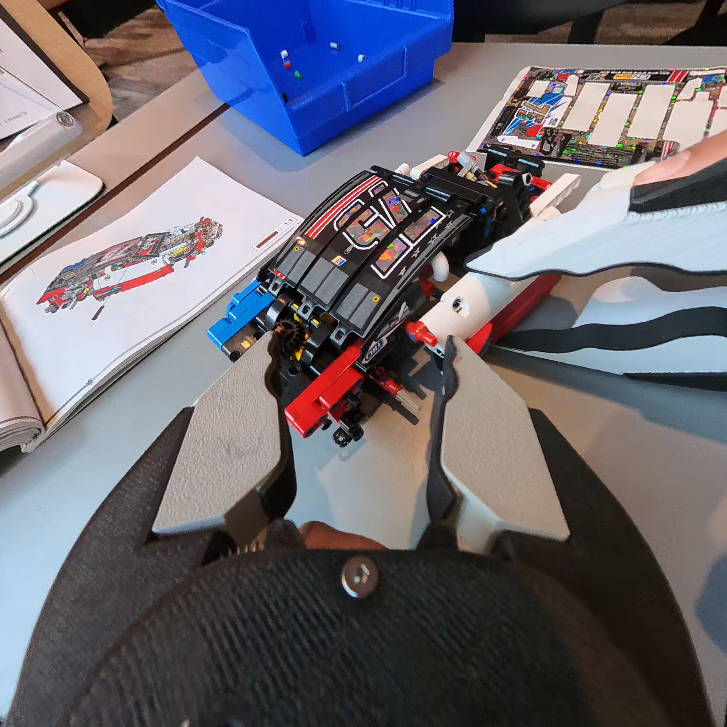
What's the range from the camera to the spot at <580, 99>?
[a] 13.8cm
[b] 29.2cm
[c] 132.1cm
[d] 62.2cm
=> b
Is the spot at <390, 95> out past 20cm from the camera?
[a] No
[b] Yes
=> b
Let me know the depth of the spot at <297, 317>.
[a] 8.7cm
[b] 16.2cm
=> b
Which sits in front relative to the camera, the spot at <46, 406> or the spot at <618, 189>?
[a] the spot at <46, 406>
[b] the spot at <618, 189>
=> b
Which is the more distant of the spot at <16, 324> and the spot at <310, 255>?
[a] the spot at <16, 324>
[b] the spot at <310, 255>
=> a
Give the 3D distance separating the spot at <310, 255> and the spot at <390, 95>.
[a] 67.7cm
[b] 29.4cm
[c] 44.6cm
[d] 19.4cm
=> b
